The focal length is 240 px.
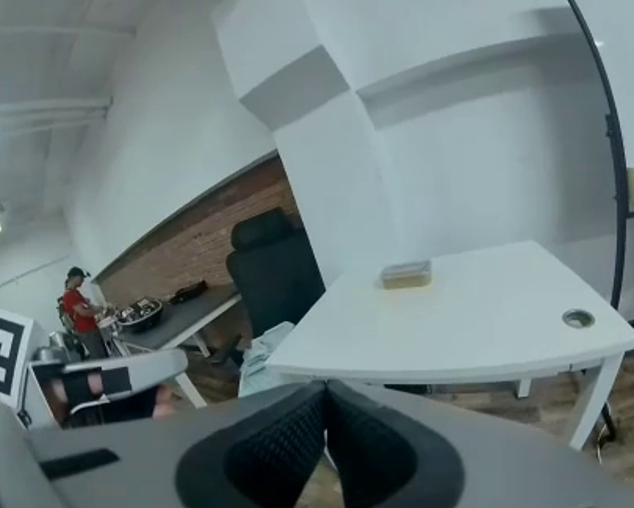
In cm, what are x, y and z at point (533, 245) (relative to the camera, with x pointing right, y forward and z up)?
(74.3, 63.9, 4.0)

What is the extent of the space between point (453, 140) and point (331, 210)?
600 millimetres

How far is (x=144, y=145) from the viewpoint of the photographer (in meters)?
1.53

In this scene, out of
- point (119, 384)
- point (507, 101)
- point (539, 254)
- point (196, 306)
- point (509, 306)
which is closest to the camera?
point (119, 384)

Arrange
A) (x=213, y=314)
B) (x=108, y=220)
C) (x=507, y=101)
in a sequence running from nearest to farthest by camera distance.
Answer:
(x=507, y=101) → (x=213, y=314) → (x=108, y=220)

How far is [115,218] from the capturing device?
212.4cm

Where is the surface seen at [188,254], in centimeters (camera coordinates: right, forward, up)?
(-109.8, 189.3, 0.1)

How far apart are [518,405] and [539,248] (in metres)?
0.74

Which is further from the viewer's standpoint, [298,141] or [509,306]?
[298,141]

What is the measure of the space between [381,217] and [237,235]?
0.76m

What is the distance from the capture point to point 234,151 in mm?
1201

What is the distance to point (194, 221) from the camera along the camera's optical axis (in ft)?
5.64

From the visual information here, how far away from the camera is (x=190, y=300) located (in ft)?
5.50

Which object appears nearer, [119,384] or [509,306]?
[119,384]

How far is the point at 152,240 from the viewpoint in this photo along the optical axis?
2112 mm

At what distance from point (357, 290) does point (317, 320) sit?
0.649 ft

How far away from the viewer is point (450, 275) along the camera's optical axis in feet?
2.21

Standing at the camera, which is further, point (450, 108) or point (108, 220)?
point (108, 220)

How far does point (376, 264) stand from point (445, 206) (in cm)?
40.0

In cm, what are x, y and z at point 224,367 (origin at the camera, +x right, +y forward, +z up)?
(-84.7, 193.5, -102.0)

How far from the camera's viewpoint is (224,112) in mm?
1150

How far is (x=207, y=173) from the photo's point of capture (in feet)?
4.36

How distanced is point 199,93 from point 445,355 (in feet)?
5.49
